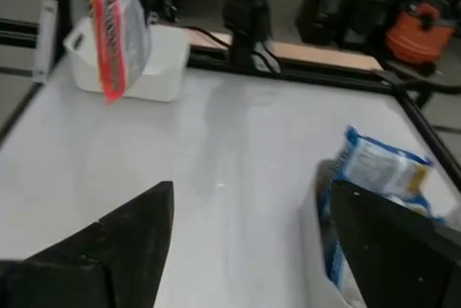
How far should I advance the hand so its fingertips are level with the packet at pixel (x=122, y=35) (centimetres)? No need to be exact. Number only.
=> 24
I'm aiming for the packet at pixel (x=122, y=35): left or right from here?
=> left
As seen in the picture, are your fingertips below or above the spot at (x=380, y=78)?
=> below
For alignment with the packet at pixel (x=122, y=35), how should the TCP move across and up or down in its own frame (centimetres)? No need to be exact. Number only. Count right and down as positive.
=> (-11, -4)
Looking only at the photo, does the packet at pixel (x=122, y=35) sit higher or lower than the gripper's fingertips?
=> higher
